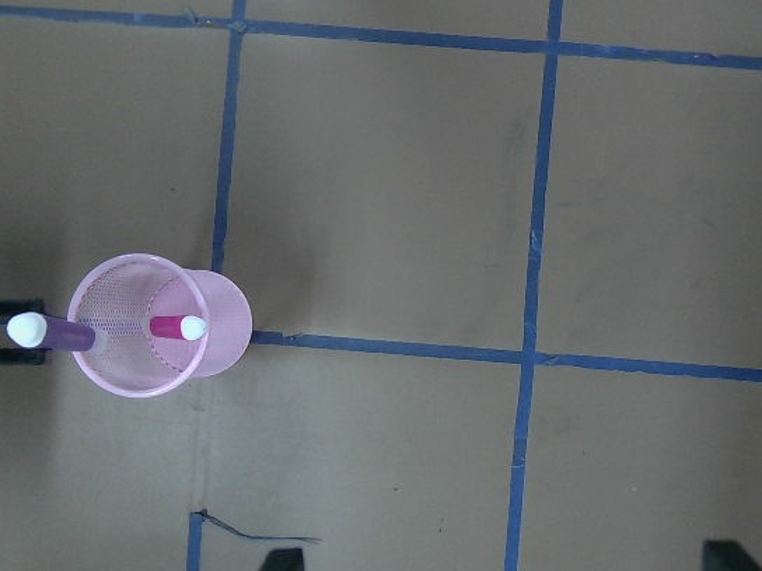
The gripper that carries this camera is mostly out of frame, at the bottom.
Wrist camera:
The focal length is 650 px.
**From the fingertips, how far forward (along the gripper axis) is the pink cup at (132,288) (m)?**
0.297 metres

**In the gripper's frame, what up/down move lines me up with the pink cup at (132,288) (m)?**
0.056 metres up

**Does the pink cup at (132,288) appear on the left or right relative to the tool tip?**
Left

